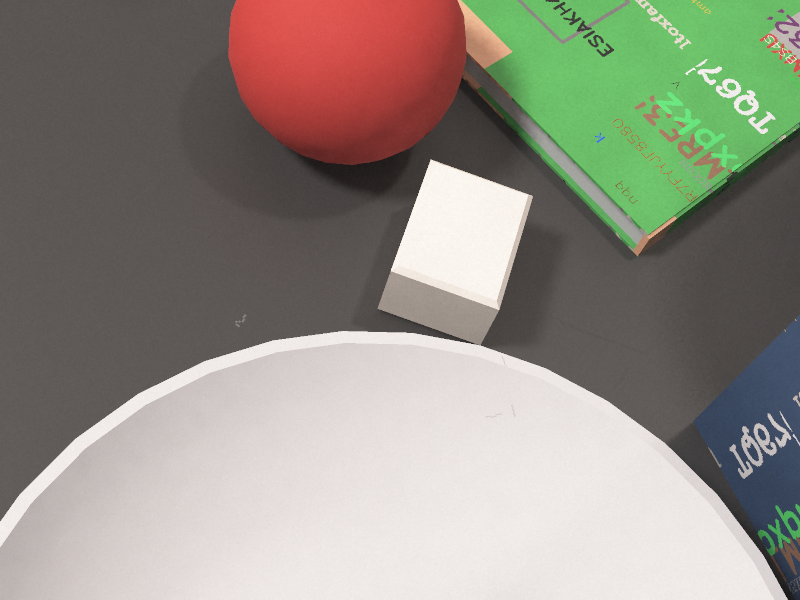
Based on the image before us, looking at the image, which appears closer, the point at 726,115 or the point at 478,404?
the point at 478,404

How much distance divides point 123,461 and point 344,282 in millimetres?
85

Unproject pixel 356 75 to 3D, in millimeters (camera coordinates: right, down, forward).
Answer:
(-10, -54, 296)

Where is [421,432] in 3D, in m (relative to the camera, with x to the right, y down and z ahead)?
(0.005, 0.031, 0.287)

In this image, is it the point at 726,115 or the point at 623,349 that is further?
the point at 726,115

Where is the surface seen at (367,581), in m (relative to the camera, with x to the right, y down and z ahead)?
(-0.007, 0.065, 0.282)

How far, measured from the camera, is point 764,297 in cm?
34.5

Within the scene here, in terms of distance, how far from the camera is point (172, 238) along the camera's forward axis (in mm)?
320

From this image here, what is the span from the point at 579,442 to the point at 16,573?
12.6 centimetres

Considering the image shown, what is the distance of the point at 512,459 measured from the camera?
28.8 centimetres

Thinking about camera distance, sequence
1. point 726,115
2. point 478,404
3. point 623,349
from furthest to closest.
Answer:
point 726,115, point 623,349, point 478,404

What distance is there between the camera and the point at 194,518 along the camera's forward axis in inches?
10.74

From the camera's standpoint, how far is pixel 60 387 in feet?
0.97

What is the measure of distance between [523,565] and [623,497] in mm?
28

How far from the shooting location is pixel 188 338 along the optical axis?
0.31m

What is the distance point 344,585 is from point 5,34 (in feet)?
0.59

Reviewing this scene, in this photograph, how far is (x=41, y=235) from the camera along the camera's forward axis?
0.31 m

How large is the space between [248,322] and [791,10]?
203 mm

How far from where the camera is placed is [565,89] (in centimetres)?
35.5

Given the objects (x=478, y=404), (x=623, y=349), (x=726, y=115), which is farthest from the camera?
(x=726, y=115)

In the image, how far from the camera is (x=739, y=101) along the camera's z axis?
0.36 m

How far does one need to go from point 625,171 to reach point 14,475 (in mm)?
181
